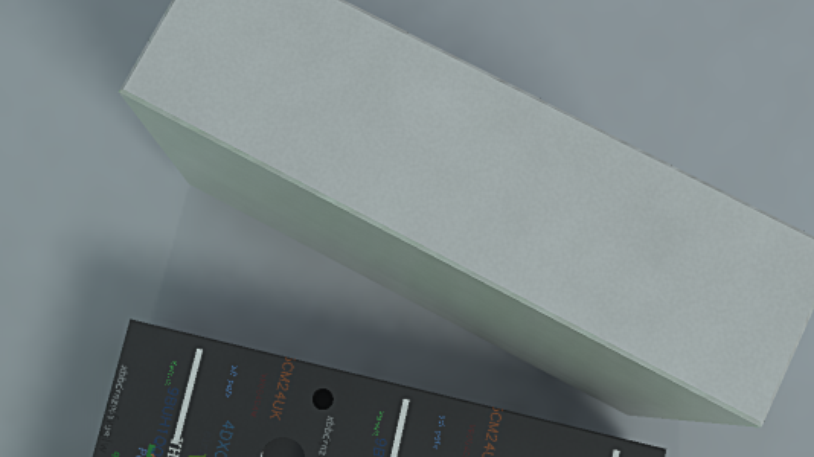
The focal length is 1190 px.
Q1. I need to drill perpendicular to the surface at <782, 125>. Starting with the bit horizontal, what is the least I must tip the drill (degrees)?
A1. 90 deg

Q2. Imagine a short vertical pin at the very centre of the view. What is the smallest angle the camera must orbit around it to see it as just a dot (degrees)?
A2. 8 deg

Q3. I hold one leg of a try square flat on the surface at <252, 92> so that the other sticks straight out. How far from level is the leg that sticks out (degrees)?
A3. 90 deg

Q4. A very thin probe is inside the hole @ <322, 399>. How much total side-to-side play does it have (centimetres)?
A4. 0.5 centimetres

